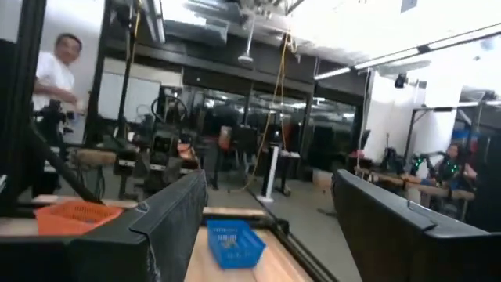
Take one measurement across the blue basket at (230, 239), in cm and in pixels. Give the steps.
Real size ≈ 13.8 cm
Opposite edges: (209, 244), (264, 244)
Size in the image = 264 - 209 = 55 px
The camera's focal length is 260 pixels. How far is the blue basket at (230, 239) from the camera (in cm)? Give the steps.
Distance = focal length · real size / size in the image = 260 · 13.8 / 55 = 65.2 cm
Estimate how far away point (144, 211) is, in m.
0.069
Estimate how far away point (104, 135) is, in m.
2.153
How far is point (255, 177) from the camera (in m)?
4.473
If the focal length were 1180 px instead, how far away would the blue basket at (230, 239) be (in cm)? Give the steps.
Distance = focal length · real size / size in the image = 1180 · 13.8 / 55 = 296.1 cm
